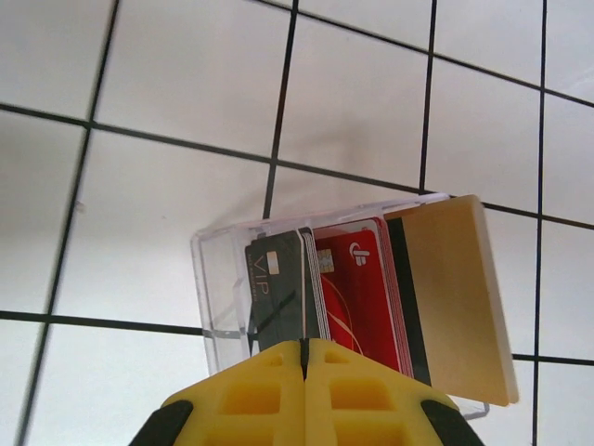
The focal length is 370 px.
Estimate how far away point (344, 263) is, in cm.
16.7
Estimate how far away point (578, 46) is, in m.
0.30
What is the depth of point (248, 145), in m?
0.21
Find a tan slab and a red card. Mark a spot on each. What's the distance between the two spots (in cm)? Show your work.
Tan slab: at (455, 289), depth ≈ 15.9 cm
Red card: at (357, 289), depth ≈ 16.4 cm
Difference in the image plane ≈ 4.2 cm
Depth difference = 16.4 − 15.9 = 0.5 cm
Distance = √(difference in the image plane² + depth difference²) = √(4.2² + 0.5²) = 4.2 cm
